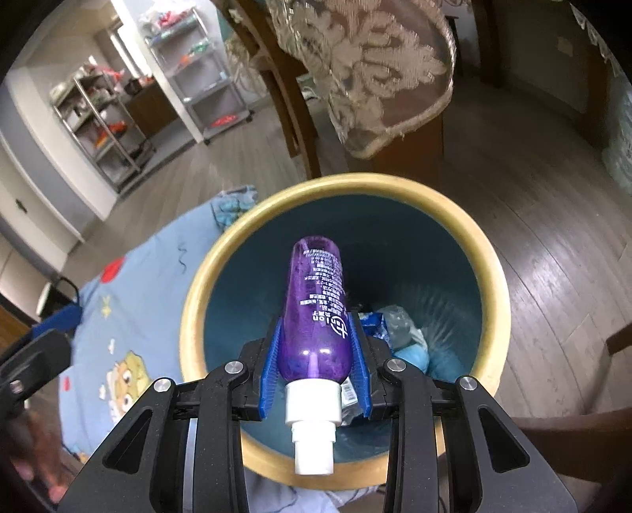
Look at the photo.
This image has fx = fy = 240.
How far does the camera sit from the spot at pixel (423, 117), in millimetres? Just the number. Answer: 153
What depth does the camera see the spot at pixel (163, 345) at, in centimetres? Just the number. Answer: 22
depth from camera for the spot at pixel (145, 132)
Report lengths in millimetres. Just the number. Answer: 2436
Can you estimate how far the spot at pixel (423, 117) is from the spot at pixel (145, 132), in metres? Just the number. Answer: 3.77
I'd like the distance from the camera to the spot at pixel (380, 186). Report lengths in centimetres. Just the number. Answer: 21
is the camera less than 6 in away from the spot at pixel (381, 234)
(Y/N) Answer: N
